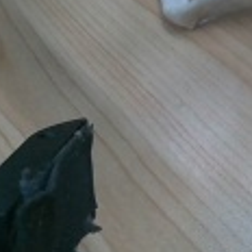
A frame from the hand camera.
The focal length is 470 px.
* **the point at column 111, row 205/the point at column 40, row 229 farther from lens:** the point at column 111, row 205
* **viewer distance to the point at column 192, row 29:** 0.17 meters
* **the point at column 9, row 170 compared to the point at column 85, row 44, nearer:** the point at column 9, row 170
